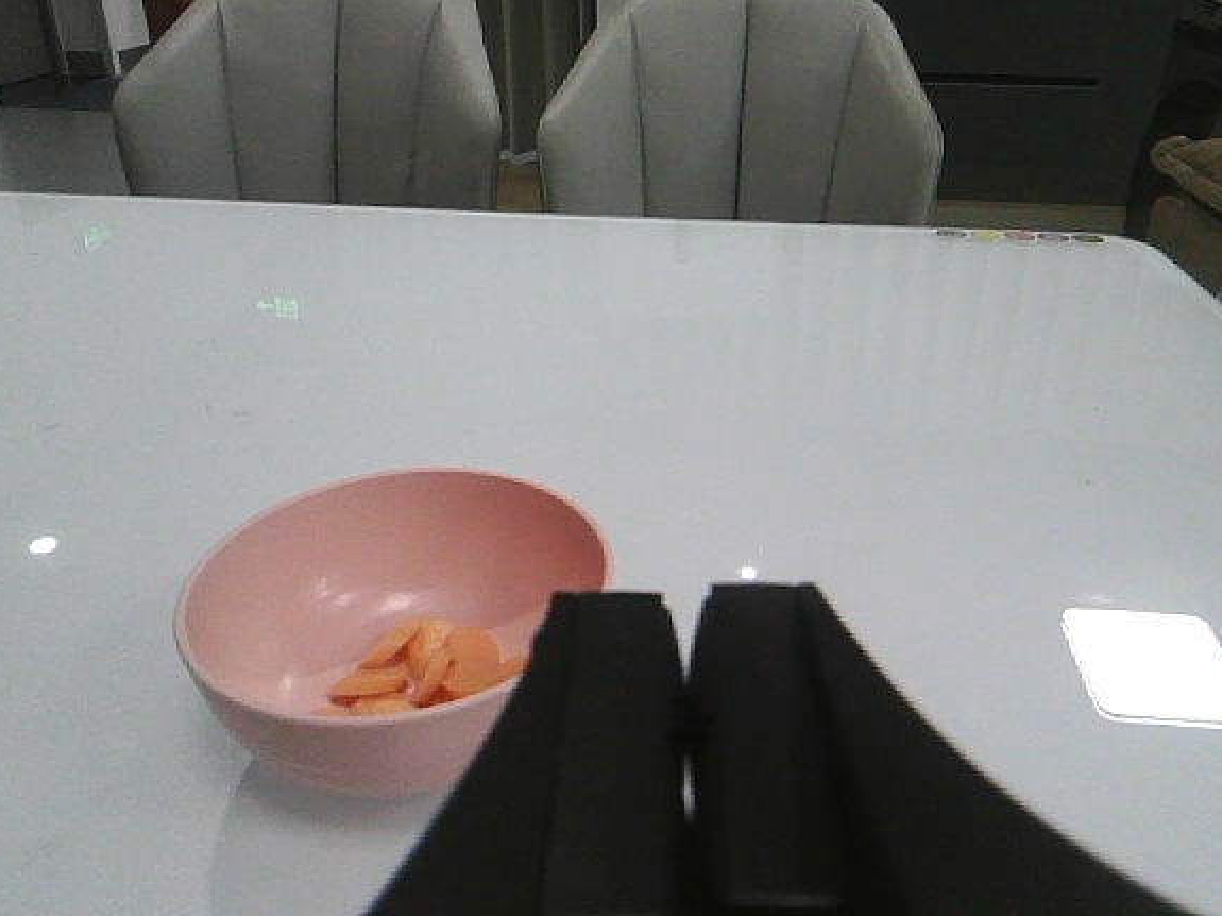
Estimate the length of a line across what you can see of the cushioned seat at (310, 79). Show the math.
True size ≈ 44.2 cm
Edge pixels: (129, 73), (495, 86)
Size in pixels = √((495 − 129)² + (86 − 73)²) = 366 px
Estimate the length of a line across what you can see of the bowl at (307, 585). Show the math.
True size ≈ 12.5 cm
Edge pixels: (261, 759), (480, 472)
Size in pixels = √((480 − 261)² + (759 − 472)²) = 361 px
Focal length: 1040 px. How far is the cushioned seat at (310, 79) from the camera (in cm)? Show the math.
Distance = focal length × true size ÷ size in pixels = 1040 × 44.2 ÷ 366 = 125.6 cm
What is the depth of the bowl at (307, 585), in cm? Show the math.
Distance = focal length × true size ÷ size in pixels = 1040 × 12.5 ÷ 361 = 36.0 cm
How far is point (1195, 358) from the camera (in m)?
0.674
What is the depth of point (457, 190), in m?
1.287
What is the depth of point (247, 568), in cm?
37.4
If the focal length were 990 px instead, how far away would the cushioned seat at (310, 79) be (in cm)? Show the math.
Distance = focal length × true size ÷ size in pixels = 990 × 44.2 ÷ 366 = 119.6 cm
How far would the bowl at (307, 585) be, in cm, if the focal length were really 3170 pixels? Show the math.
Distance = focal length × true size ÷ size in pixels = 3170 × 12.5 ÷ 361 = 109.8 cm
